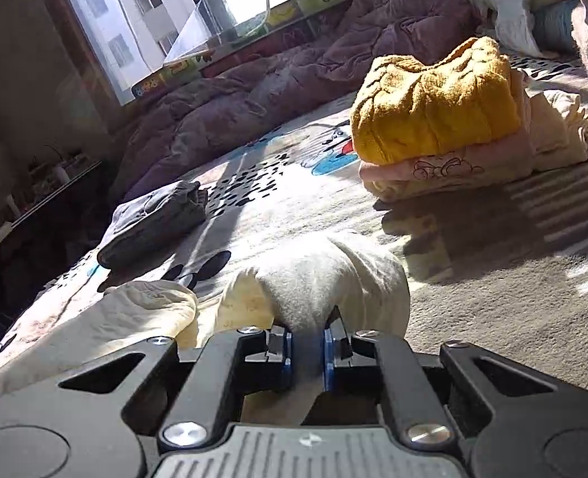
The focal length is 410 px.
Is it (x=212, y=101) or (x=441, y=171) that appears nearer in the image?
(x=441, y=171)

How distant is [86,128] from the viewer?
188.2 cm

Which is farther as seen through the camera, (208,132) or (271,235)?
(208,132)

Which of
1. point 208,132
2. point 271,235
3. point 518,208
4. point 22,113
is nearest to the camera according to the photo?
point 518,208

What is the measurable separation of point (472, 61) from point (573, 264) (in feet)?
0.839

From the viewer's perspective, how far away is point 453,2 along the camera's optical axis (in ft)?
3.758

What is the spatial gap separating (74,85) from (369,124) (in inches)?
75.82

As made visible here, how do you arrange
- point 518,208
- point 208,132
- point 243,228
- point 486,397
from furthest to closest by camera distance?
point 208,132 → point 243,228 → point 518,208 → point 486,397

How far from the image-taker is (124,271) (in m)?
0.766

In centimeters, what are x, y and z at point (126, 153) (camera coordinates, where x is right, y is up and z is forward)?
(-76.0, 37.8, 173.8)

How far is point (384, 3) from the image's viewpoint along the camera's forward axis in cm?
134.9

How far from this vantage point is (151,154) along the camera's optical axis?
1599 mm

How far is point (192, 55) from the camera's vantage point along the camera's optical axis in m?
1.650

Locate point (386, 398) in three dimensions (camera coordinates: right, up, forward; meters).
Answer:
(0.017, -0.030, 0.072)

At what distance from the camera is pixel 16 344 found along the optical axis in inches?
28.22

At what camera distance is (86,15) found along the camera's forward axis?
1665mm

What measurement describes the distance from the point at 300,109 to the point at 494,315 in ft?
4.005

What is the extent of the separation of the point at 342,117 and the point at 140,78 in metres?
1.187

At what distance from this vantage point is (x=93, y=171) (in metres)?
1.875

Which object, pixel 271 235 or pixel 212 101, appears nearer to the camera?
pixel 271 235

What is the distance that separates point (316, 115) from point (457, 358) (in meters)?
1.210

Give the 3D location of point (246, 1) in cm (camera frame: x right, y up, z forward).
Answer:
(-20.9, 100.3, 155.0)

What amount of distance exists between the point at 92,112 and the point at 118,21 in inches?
18.71
